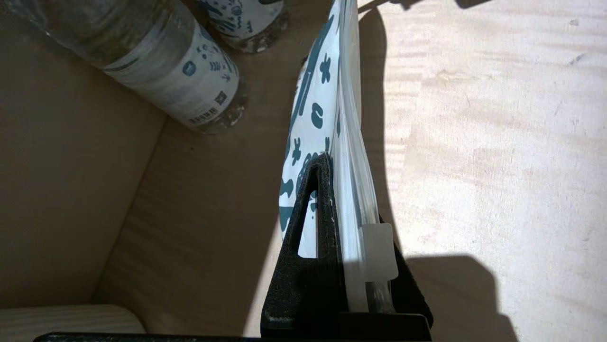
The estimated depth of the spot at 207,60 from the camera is 218 mm.
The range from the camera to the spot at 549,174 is 180 mm.
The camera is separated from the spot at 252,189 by 247 mm.
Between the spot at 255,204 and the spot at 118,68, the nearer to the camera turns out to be the spot at 118,68.
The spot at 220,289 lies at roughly 228 mm from the camera.
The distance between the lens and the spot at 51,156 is 216 mm.
